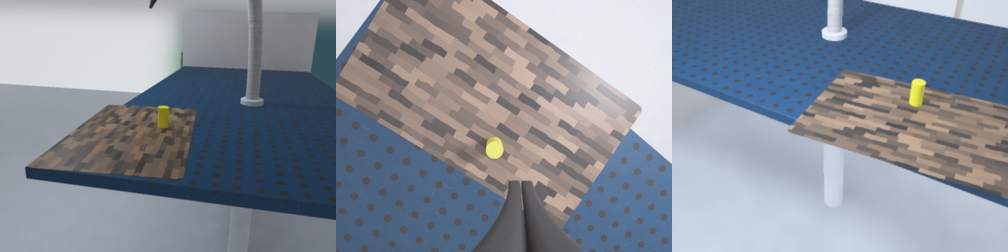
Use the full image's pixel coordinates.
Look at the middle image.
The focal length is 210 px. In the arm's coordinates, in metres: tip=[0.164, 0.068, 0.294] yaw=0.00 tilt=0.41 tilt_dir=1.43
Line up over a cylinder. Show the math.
Cylinder: at (494, 147)
Where the gripper would land: (499, 126)
Gap right in the picture ~ -0.011 m
Gap up in the picture ~ -0.034 m
Picture right, in the arm's axes = (cos(yaw), sin(yaw)) = (cos(0.00), sin(0.00)) = (1.000, 0.000)
Picture up, in the arm's axes = (-sin(yaw), cos(yaw)) = (0.000, 1.000)
Move = gap right * picture right + gap up * picture up = -0.011 * (1.000, 0.000) + (-0.034) * (0.000, 1.000) = (-0.011, -0.034) m
Goal = tip + move = (0.164, 0.068) + (-0.011, -0.034) = (0.153, 0.034) m
Distance to move = sqrt((-0.011)**2 + (-0.034)**2) = 0.036 m
Lined up to begin with (within 0.02 m)? 0.036 >= 0.02, so no
